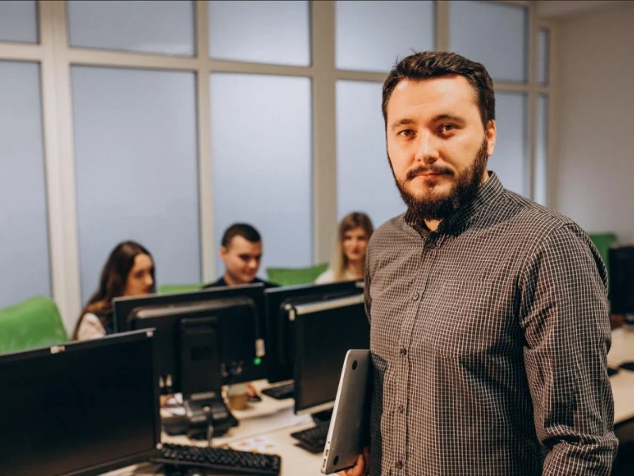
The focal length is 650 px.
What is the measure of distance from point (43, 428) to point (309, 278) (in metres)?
2.62

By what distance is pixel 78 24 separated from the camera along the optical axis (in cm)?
396

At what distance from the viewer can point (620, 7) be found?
232 inches

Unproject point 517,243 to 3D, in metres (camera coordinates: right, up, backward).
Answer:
(0.38, -0.01, -1.24)

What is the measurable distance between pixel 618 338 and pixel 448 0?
3428 mm

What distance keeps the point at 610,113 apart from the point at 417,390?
18.4ft

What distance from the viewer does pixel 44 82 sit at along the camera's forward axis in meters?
3.83

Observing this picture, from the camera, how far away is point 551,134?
21.6 feet

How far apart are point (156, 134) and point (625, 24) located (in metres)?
4.36

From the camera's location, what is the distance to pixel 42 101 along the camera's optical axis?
12.7 ft

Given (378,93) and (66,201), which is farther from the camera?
(378,93)

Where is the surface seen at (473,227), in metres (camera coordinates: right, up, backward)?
(0.32, 0.02, -1.34)

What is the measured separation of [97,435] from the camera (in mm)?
1691

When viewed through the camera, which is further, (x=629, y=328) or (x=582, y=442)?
(x=629, y=328)

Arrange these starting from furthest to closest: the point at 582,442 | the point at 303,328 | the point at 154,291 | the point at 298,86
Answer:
the point at 298,86, the point at 154,291, the point at 303,328, the point at 582,442

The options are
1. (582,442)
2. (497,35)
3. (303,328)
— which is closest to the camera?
(582,442)

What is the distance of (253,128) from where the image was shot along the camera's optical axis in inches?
187

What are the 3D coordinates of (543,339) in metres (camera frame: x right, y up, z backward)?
(0.41, -0.18, -1.16)

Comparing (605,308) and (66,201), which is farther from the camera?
(66,201)

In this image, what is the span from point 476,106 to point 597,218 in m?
5.57

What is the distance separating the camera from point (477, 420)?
4.14 feet

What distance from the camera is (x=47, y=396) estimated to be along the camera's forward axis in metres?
1.60

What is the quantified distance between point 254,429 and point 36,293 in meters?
2.27
